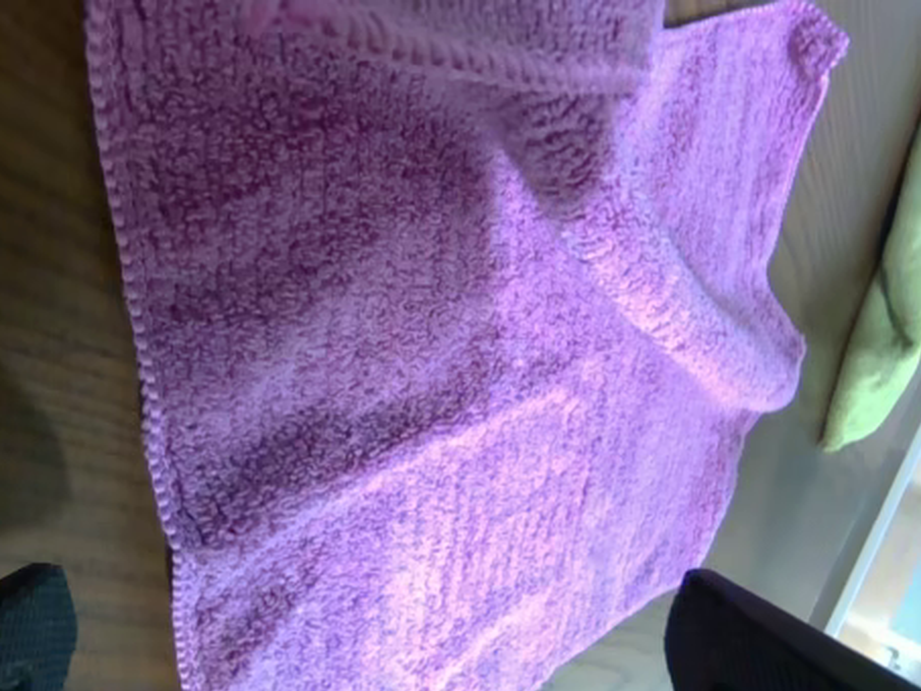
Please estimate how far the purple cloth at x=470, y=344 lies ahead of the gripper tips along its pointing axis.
3.0 in
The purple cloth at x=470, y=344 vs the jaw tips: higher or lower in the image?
higher
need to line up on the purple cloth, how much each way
1.0 in right and 0.3 in up
